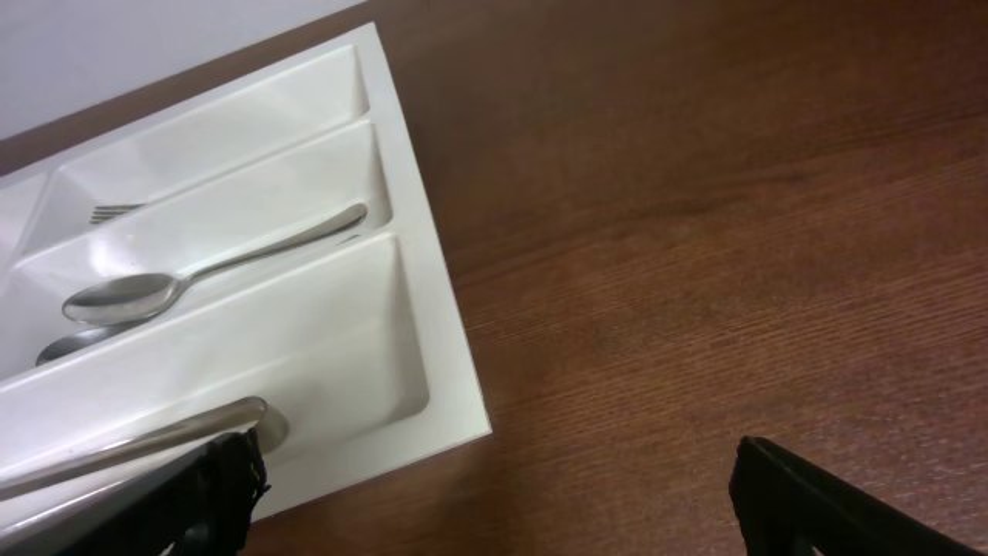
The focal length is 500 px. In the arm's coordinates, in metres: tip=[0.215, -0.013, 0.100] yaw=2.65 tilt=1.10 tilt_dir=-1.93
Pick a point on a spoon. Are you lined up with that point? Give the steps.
Spoon: pixel (131, 298)
Going straight down, the gripper lands at: (566, 555)
Gap right in the image ≈ -0.254 m
Gap up in the image ≈ 0.144 m
Image right, in the arm's axes = (cos(yaw), sin(yaw)) = (cos(2.65), sin(2.65)) = (-0.882, 0.472)
Image up, in the arm's axes = (-sin(yaw), cos(yaw)) = (-0.472, -0.882)
Move = gap right × image right + gap up × image up = -0.254 × (-0.882, 0.472) + 0.144 × (-0.472, -0.882) = (0.156, -0.247) m
Goal = tip + move = (0.215, -0.013) + (0.156, -0.247) = (0.371, -0.260) m
Distance to move = √(0.156² + (-0.247)²) = 0.292 m
Lined up (within 0.02 m)? 0.292 ≥ 0.02, so no
